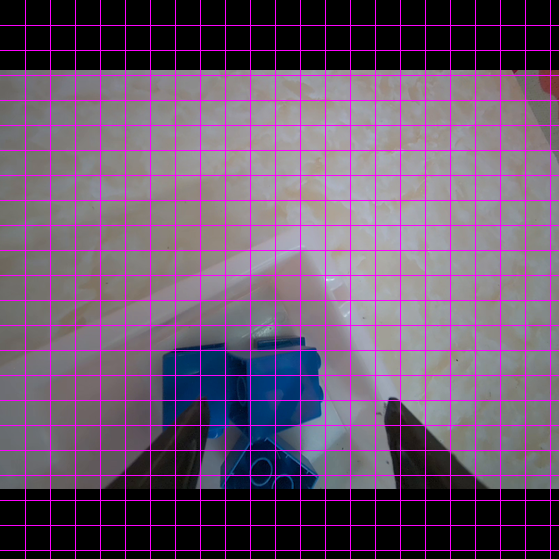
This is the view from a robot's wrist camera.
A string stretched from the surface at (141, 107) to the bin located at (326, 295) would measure 190 mm.
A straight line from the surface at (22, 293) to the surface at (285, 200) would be 173 mm long.
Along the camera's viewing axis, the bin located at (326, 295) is 105 mm out.
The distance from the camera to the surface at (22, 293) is 148 mm.
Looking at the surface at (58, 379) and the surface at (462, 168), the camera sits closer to the surface at (58, 379).
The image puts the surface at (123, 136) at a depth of 173 mm.
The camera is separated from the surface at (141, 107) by 179 mm.
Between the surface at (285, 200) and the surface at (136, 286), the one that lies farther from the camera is the surface at (285, 200).
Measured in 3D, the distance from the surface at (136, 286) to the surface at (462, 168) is 329 mm.
